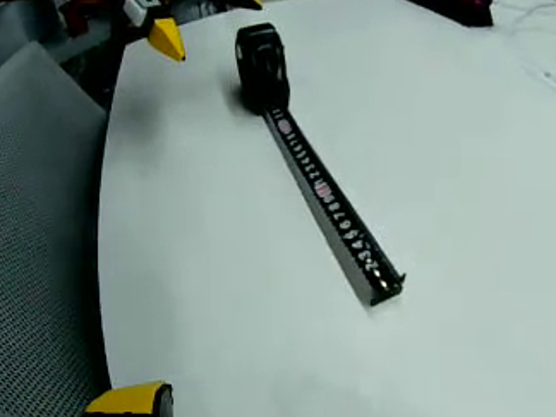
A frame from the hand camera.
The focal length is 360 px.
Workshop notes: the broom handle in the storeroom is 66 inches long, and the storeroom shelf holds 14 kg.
<question>In this picture, how far from the camera is point (199, 151)? In millimeters, please.</question>
<answer>approx. 354 mm</answer>
<question>how much farther is the spot seen at (261, 59) compared to the blade seen at (330, 208)
In millimeters, please.</question>
<answer>approx. 79 mm</answer>
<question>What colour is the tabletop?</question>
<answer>White</answer>
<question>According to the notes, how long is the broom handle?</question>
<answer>The broom handle is 66 inches long.</answer>
<question>Answer this for the image: point (426, 141) closer to the camera than point (132, 76)? Write 1 for yes and 0 for no.</question>
<answer>1</answer>
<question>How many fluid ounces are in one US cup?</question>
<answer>8 fluid ounces</answer>
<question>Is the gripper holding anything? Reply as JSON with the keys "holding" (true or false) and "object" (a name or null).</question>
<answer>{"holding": false, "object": null}</answer>
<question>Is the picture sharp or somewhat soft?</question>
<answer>Somewhat soft and blurry</answer>
<question>The blade seen at (330, 208) to point (199, 151), how far? In millimeters, please.</question>
<answer>approx. 155 mm</answer>
